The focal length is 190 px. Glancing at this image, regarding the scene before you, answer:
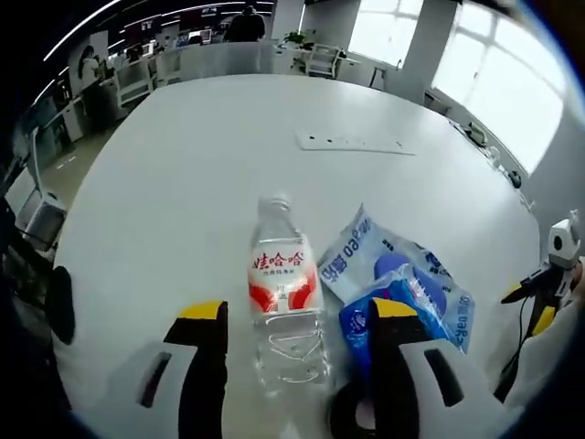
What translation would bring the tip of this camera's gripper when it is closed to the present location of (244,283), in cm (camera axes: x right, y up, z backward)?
(-4.7, -0.9, -4.0)

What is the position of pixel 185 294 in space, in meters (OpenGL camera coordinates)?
(-0.104, -0.070, -0.144)

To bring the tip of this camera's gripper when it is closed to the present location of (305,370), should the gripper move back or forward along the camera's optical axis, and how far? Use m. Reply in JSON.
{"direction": "back", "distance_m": 0.031}

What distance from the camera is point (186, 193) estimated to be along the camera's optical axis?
212 millimetres

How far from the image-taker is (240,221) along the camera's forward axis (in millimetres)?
202

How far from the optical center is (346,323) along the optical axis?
13.6 cm

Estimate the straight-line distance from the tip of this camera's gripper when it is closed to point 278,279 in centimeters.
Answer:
1.7

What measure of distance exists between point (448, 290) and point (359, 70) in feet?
11.509

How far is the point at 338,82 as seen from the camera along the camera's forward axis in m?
0.708

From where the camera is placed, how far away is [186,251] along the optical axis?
170mm

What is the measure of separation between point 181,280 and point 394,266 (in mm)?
217

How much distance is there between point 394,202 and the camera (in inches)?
10.39

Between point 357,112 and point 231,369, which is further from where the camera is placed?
point 357,112

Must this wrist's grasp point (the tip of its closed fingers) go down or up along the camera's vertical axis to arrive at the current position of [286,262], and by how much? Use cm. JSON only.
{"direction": "up", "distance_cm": 2.1}

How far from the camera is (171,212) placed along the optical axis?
192 millimetres

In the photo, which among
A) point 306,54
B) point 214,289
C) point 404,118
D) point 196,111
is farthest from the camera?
point 306,54

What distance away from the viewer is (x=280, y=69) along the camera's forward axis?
2210 mm

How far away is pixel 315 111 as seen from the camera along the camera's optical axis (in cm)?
41.8

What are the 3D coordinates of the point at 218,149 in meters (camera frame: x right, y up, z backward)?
(-0.127, 0.107, -0.272)

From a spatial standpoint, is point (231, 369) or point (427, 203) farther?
point (427, 203)

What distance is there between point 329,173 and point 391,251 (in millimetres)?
141

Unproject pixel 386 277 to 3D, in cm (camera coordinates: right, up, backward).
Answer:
(7.2, -4.9, -14.2)

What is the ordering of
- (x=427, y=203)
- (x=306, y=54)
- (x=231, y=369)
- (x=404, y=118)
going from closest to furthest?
(x=231, y=369) < (x=427, y=203) < (x=404, y=118) < (x=306, y=54)

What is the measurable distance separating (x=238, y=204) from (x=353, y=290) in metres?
0.155

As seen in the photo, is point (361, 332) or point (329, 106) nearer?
point (361, 332)

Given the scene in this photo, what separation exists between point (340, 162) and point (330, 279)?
0.200 m

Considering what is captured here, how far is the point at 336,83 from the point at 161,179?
0.789 metres
